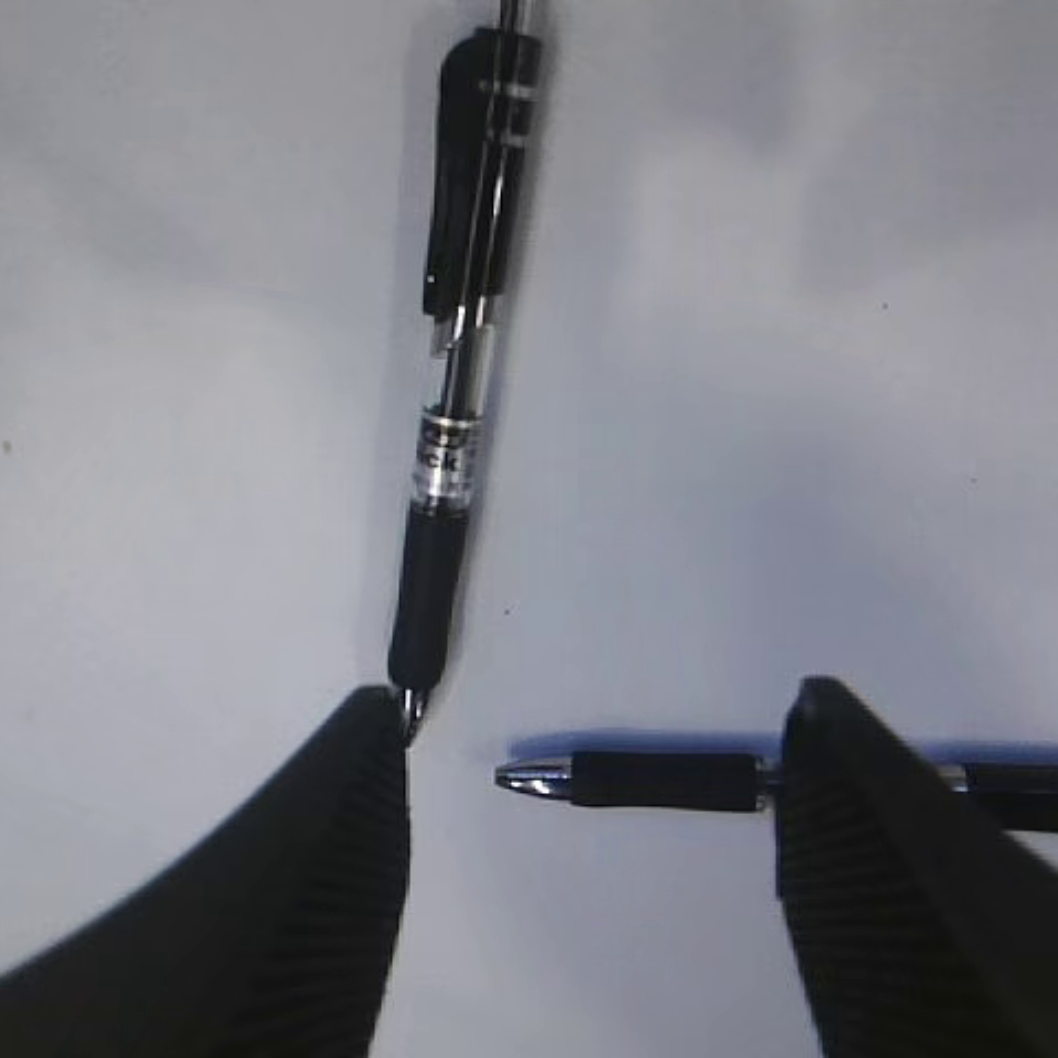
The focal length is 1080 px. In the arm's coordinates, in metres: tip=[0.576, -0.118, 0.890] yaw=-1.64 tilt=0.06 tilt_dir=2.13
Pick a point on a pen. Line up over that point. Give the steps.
Pen: pixel (490, 71)
Spot straight below the gripper: (598, 404)
Gap right in the image ≈ -0.018 m
Gap up in the image ≈ 0.059 m
Image right, in the arm's axes = (cos(yaw), sin(yaw)) = (cos(-1.64), sin(-1.64)) = (-0.069, -0.998)
Image up, in the arm's axes = (-sin(yaw), cos(yaw)) = (0.998, -0.069)
Move = gap right · image right + gap up · image up = -0.018 · (-0.069, -0.998) + 0.059 · (0.998, -0.069) = (0.060, 0.014) m
New position = tip + move = (0.576, -0.118) + (0.060, 0.014) = (0.636, -0.104) m
Length of the move = √(0.060² + 0.014²) = 0.062 m
Lined up already (within 0.02 m)? 0.062 ≥ 0.02, so no
